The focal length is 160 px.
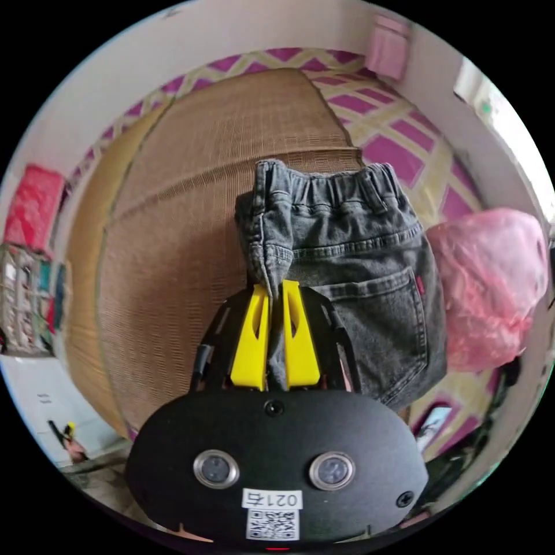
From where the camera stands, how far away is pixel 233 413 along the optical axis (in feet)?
0.141

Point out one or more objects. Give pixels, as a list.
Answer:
- gray jeans [347,261]
- pink plastic bag [491,289]

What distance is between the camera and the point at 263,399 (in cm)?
4.8

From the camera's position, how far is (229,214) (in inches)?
10.82

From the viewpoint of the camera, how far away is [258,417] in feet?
0.139

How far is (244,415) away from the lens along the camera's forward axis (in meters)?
0.043

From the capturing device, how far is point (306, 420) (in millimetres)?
42

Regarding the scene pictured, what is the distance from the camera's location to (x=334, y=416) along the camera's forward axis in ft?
0.137
